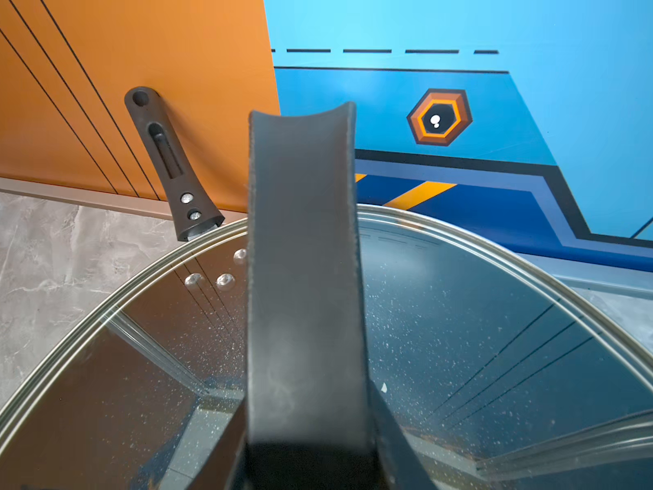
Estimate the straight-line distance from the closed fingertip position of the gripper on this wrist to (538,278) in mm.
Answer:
136

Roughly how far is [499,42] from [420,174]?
0.102m

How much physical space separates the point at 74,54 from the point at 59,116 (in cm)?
9.8

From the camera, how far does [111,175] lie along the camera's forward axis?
35.8 centimetres

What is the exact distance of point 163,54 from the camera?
0.227 meters

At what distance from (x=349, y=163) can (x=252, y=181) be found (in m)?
0.032

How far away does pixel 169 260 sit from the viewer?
0.178m

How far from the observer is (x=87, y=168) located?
14.16 inches

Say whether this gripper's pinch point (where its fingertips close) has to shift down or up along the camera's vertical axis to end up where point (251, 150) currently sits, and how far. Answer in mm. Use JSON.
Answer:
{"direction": "up", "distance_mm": 79}

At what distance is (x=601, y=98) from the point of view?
0.630 feet

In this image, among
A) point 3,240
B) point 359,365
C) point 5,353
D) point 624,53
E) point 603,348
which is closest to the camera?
point 359,365

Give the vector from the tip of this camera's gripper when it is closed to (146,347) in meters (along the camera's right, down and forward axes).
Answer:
(-0.110, 0.011, 0.073)

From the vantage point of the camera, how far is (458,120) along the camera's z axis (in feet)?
0.720

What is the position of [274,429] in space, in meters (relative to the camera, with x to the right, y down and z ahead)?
(-0.012, 0.039, 0.063)

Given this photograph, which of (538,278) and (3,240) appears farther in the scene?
(3,240)

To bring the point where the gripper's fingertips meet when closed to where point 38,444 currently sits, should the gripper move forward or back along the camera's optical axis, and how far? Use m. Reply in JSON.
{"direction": "forward", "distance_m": 0.030}

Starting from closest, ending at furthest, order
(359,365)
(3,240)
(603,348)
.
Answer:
(359,365)
(603,348)
(3,240)

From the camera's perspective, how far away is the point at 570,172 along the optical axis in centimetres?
23.2

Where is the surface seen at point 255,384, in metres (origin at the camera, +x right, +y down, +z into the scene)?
(-0.017, 0.031, 0.065)

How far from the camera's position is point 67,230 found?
0.314 metres

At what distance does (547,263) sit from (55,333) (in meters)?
0.471

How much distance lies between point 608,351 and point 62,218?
50.7cm

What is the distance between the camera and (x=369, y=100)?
0.726 ft

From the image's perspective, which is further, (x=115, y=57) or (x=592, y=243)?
(x=592, y=243)

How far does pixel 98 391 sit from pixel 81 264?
7.96 inches

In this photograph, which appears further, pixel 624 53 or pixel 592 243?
pixel 592 243

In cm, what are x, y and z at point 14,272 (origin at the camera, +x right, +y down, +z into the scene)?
(-33.9, 2.8, 27.9)
